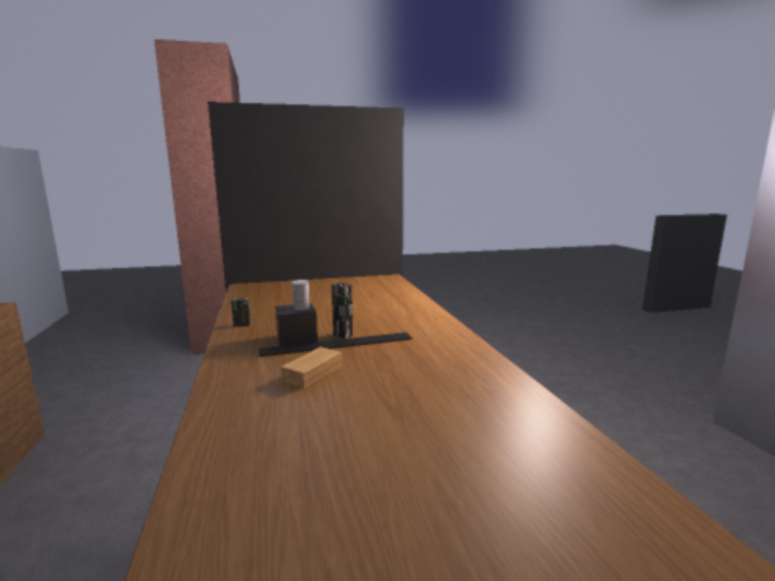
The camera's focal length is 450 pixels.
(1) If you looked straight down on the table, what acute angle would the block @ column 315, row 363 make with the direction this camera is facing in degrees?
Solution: 32 deg
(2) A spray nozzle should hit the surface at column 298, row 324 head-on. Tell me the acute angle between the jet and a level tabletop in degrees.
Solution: 0 deg
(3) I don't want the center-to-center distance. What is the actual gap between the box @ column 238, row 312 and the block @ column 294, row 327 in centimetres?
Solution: 8.8 cm
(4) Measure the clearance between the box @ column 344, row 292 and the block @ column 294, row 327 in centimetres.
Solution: 3.4 cm
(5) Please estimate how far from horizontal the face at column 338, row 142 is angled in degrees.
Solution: 90 deg
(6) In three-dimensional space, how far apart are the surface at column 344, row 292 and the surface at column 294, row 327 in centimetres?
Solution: 11.1 cm
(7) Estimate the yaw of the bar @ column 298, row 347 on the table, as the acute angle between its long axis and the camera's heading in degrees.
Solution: 73 deg
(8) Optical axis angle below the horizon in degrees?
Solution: 15 deg
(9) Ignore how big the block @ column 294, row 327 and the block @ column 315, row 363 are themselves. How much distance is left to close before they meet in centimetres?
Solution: 8.9 cm
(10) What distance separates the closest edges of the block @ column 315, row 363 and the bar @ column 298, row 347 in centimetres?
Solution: 4.6 cm
